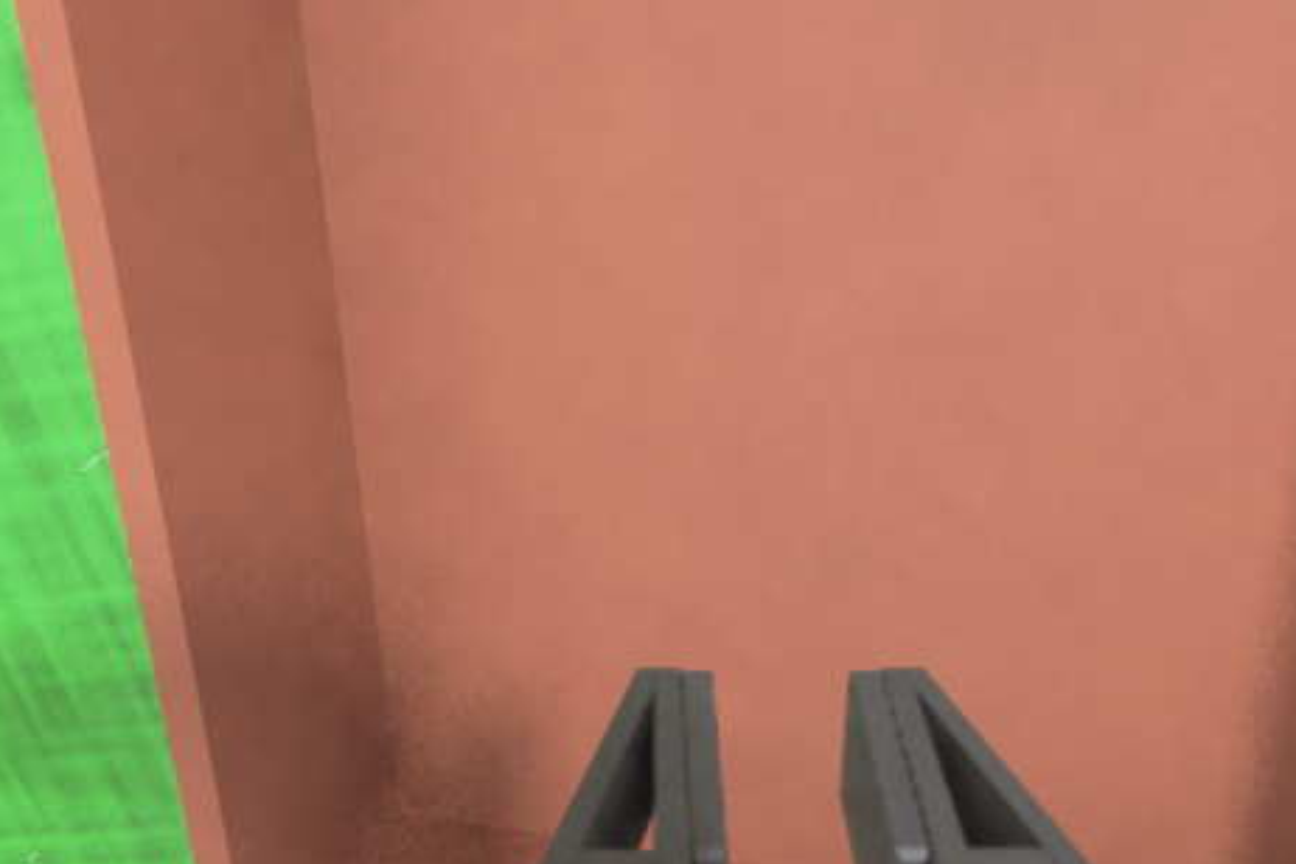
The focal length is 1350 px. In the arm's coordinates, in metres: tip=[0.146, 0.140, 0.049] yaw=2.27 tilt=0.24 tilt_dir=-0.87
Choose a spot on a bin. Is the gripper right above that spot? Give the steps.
Bin: pixel (820, 352)
Going straight down, the gripper lands at: (880, 296)
Error right in the picture ≈ -0.008 m
Error up in the picture ≈ -0.009 m
Picture right, in the arm's axes = (cos(yaw), sin(yaw)) = (cos(2.27), sin(2.27)) = (-0.644, 0.765)
Picture up, in the arm's axes = (-sin(yaw), cos(yaw)) = (-0.765, -0.644)
Move = error right × picture right + error up × picture up = -0.008 × (-0.644, 0.765) + (-0.009) × (-0.765, -0.644) = (0.012, 0.000) m
Target = tip + move = (0.146, 0.140) + (0.012, 0.000) = (0.158, 0.140) m
Distance to move = √(0.012² + 0.000²) = 0.012 m
Lined up (within 0.02 m)? 0.012 < 0.02, so yes
